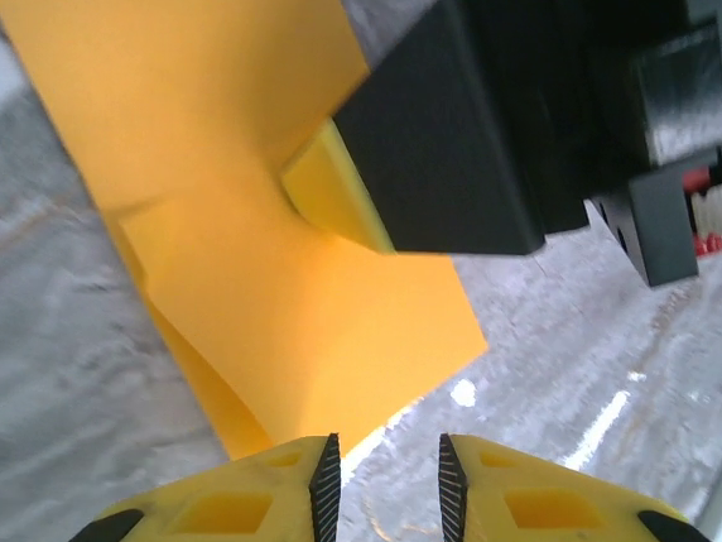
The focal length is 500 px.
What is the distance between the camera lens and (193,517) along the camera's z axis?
64mm

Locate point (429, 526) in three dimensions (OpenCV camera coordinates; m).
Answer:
(0.023, 0.084, 0.160)

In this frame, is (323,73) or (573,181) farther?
(323,73)

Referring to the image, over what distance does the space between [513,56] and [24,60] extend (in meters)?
0.115

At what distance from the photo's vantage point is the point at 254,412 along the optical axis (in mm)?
139

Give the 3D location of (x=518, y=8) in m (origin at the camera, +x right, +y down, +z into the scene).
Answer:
(0.031, -0.051, 0.095)

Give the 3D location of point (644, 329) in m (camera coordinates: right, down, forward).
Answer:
(0.131, 0.027, 0.221)

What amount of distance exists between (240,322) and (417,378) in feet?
0.201

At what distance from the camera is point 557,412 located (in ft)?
0.627

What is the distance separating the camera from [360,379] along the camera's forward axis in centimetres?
15.5

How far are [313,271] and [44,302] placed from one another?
0.069 m

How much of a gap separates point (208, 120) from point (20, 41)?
4.5 cm

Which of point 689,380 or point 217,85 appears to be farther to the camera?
point 689,380

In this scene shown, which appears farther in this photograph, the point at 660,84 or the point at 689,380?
the point at 689,380

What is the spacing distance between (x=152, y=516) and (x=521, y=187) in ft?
0.298

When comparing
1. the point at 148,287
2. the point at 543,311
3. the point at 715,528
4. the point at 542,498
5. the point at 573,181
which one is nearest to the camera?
the point at 542,498

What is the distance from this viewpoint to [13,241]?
11.8cm

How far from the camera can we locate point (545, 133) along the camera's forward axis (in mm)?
104

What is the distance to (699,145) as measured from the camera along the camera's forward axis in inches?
2.90

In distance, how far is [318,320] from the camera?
15.0cm

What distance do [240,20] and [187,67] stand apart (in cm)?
2.3

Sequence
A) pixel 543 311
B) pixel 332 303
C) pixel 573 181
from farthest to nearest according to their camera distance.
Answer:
pixel 543 311 > pixel 332 303 > pixel 573 181

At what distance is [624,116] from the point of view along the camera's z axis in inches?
3.21
